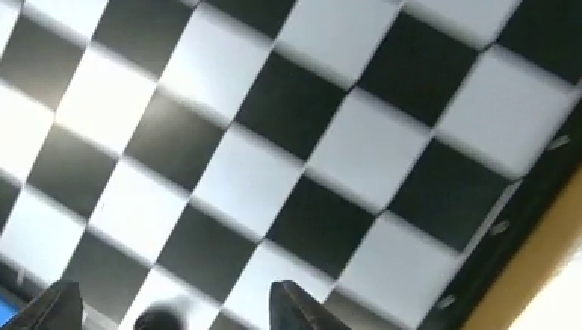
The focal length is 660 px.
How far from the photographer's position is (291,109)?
0.24 m

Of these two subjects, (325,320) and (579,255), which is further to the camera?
(579,255)

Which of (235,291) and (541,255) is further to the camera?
(235,291)

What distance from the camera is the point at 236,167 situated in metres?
0.24

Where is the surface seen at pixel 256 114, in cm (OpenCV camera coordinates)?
(-1.3, -1.8, 24.2)

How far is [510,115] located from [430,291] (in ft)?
0.21

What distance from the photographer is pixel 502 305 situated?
222 millimetres

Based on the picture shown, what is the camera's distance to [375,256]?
9.56 inches

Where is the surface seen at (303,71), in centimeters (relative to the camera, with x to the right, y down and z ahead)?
(0.3, -3.2, 23.9)

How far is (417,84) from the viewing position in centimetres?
23.6

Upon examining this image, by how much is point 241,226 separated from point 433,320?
7.7 cm

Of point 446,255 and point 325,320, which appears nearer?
point 325,320

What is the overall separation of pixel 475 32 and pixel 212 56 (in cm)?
8.9

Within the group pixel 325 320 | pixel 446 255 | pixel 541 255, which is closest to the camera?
pixel 325 320

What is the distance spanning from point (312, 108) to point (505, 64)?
64 millimetres

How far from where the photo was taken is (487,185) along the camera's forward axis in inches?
9.32

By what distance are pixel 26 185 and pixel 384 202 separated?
14.0 centimetres

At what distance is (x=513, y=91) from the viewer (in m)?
0.23

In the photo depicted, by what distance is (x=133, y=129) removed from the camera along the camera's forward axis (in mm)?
248

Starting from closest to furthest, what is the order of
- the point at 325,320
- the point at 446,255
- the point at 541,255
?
the point at 325,320 < the point at 541,255 < the point at 446,255

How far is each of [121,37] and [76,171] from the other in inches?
2.17

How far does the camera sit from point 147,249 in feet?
0.83

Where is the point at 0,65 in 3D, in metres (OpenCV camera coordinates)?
(-0.115, -0.040, 0.251)
